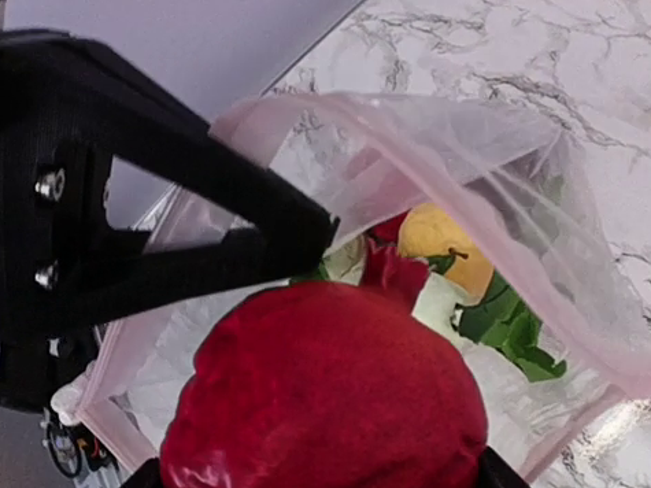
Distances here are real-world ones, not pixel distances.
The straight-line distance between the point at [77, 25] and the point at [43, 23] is 4.0 cm.
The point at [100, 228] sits 11.8 cm from the camera.
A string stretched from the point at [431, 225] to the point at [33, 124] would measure 23.7 cm.
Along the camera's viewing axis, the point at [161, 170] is 9.0 cm out.
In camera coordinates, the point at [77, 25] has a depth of 43.9 cm.
